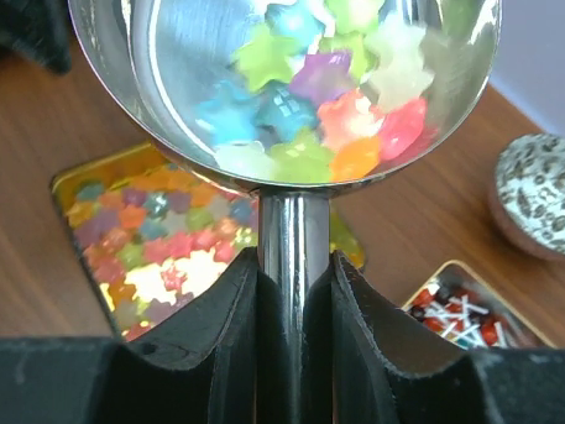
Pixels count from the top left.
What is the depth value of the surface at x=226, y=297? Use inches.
Maybe 4.1 in.
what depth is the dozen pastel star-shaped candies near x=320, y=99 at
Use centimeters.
I'd say 14.0 cm.
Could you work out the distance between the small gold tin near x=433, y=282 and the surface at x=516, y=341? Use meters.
approx 0.079 m
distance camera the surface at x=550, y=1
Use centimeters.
Roughly 41.9 cm from the viewpoint.
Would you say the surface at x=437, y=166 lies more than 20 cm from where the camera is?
yes
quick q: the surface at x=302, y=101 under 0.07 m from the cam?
no
